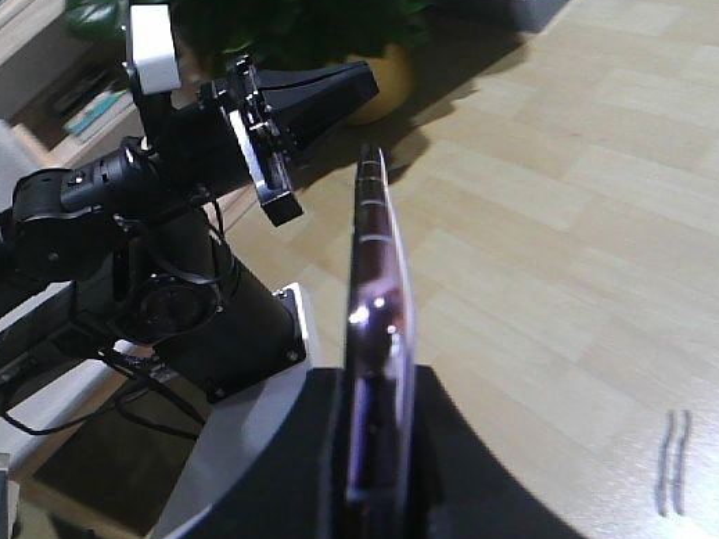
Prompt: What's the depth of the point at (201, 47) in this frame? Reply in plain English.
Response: I'd estimate 1.62 m.

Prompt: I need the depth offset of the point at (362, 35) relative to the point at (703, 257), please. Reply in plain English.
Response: The point at (362, 35) sits 0.33 m further back.

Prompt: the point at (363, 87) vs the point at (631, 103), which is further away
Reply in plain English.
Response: The point at (631, 103) sits farther back.

